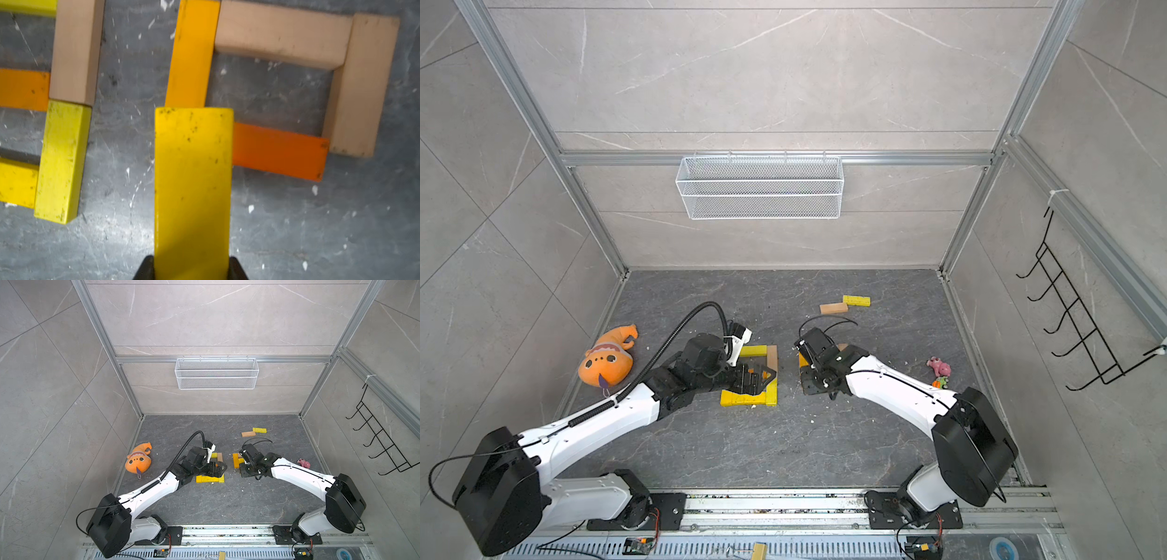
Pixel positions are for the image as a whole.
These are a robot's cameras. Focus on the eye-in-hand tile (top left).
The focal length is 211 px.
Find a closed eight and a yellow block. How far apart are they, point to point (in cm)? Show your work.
Closed eight: pixel (0, 87), depth ≈ 16.9 cm
Yellow block: pixel (191, 184), depth ≈ 7.9 cm
Gap across the image ≈ 16.4 cm
Depth gap = 16.9 - 7.9 = 9.0 cm
Straight-line distance = sqrt(gap across the image^2 + depth gap^2) = sqrt(16.4^2 + 9.0^2) = 18.7 cm
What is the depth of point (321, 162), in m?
0.151
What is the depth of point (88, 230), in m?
0.182
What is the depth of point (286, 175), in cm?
15.4
